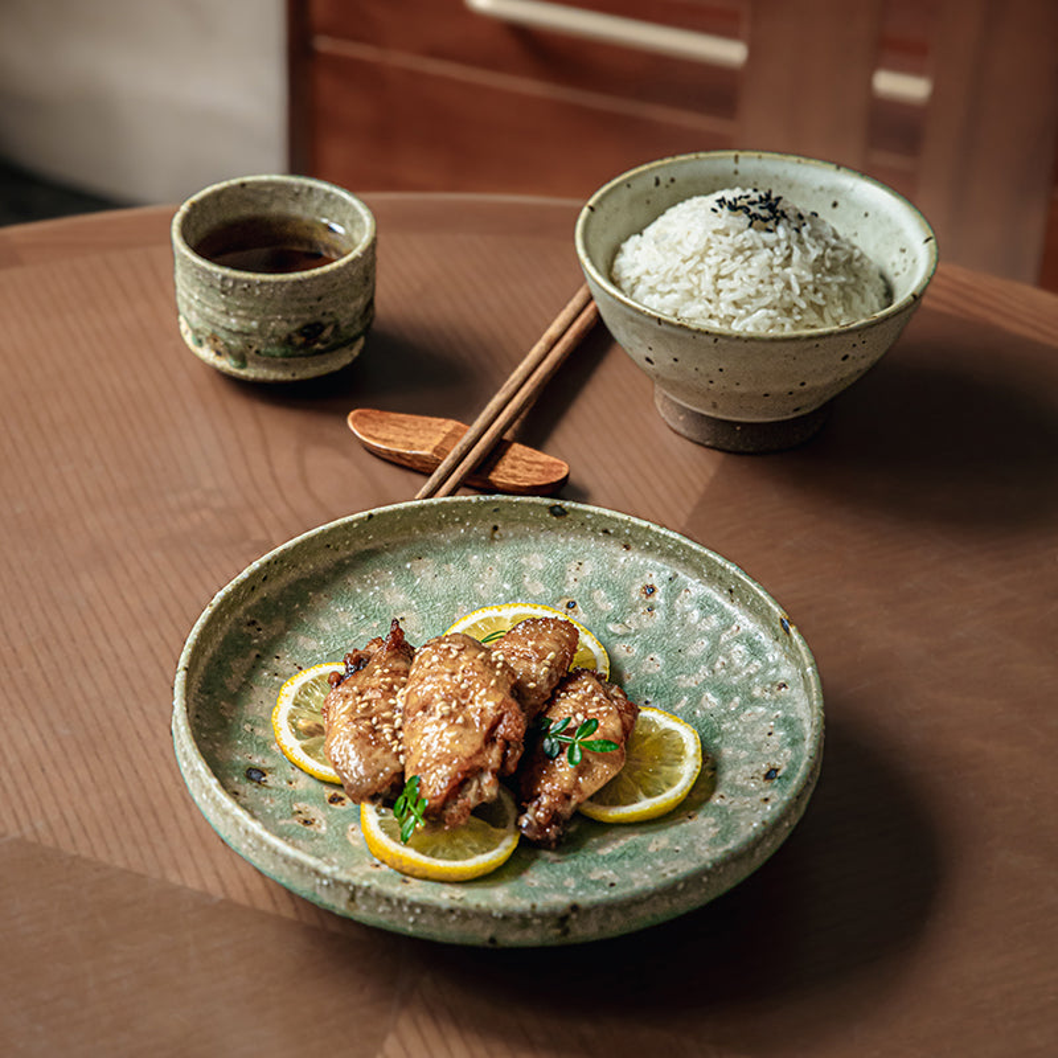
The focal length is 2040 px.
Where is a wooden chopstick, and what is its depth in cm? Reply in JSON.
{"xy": [513, 396], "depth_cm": 81.6}
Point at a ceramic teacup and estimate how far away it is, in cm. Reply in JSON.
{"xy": [275, 277], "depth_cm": 79.2}
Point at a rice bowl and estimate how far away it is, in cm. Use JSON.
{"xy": [749, 360], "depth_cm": 76.1}
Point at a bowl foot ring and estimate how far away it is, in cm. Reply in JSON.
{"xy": [738, 430], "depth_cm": 81.0}
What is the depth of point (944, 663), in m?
0.72
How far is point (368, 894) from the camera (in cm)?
59.3
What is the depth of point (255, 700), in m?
0.68
